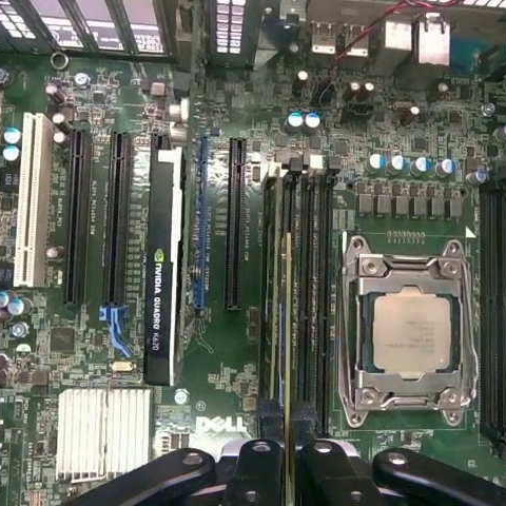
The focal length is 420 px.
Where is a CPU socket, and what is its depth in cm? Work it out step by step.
Position in the image: (407, 350)
Opposite edges: (406, 257), (408, 410)
Size in the image = √((408 - 406)² + (410 - 257)²) = 153 px
True size ≈ 8.2 cm
Depth = focal length × true size / size in the image = 420 × 8.2 / 153 = 22.5 cm
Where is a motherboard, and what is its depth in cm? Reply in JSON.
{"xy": [350, 281], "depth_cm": 22.7}
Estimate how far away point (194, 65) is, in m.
0.155
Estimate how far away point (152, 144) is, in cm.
21.5
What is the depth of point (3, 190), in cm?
21.1
